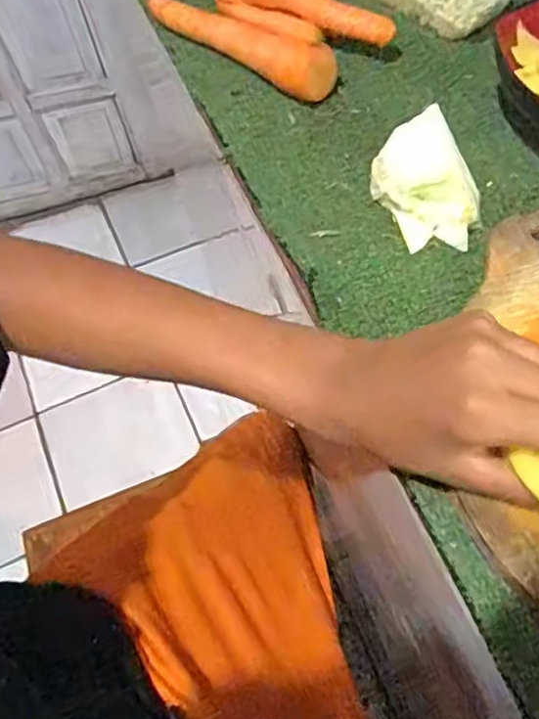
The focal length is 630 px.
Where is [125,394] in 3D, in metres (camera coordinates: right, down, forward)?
(-0.322, 0.075, 1.547)

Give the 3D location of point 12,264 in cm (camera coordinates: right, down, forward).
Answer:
(-14.6, -5.7, 38.9)

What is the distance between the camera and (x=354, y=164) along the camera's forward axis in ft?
1.465

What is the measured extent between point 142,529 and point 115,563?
0.037 metres

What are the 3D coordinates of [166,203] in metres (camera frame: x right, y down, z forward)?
(-0.289, -0.462, 1.883)

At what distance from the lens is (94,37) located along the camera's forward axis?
1.456 meters

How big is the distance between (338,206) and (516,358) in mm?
209

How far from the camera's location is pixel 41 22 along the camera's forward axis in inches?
55.63

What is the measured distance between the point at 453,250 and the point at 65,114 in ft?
4.737

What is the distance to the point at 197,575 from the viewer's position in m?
0.551

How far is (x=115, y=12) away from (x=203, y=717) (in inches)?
55.90

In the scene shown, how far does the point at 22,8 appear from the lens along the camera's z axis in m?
1.381

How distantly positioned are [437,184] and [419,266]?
54 millimetres

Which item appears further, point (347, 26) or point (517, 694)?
point (347, 26)

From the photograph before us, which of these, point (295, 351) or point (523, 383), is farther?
point (295, 351)

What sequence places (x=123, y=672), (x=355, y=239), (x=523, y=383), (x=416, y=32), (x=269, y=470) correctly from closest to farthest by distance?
(x=523, y=383), (x=355, y=239), (x=123, y=672), (x=416, y=32), (x=269, y=470)

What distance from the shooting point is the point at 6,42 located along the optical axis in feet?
4.746

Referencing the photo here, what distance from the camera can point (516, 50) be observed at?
17.49 inches

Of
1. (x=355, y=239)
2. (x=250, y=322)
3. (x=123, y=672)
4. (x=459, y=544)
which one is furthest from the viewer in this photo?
(x=123, y=672)

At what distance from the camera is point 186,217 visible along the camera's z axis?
6.316 ft

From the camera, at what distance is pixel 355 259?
40.1 centimetres

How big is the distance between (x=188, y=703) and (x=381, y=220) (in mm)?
356

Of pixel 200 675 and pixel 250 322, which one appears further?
pixel 200 675
